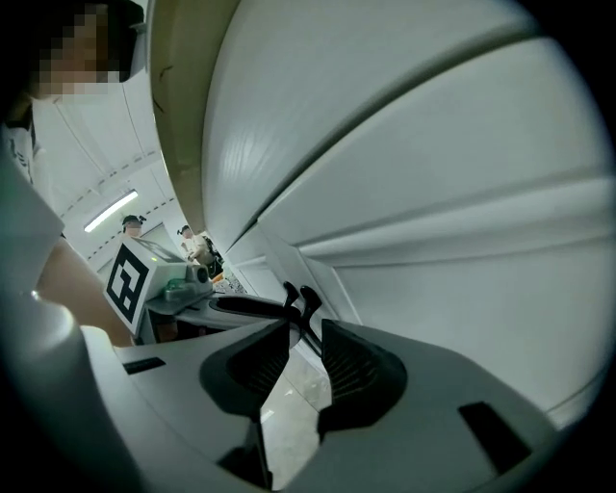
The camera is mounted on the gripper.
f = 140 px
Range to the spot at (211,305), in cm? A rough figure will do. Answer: 12 centimeters.
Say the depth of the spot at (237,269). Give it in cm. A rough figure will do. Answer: 33 centimeters.
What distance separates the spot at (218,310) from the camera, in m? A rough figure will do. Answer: 0.12 meters.
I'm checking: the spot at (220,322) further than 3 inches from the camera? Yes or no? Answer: Yes.
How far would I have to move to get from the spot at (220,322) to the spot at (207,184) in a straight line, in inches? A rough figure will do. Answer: 6 inches.
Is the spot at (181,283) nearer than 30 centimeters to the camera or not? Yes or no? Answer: Yes.
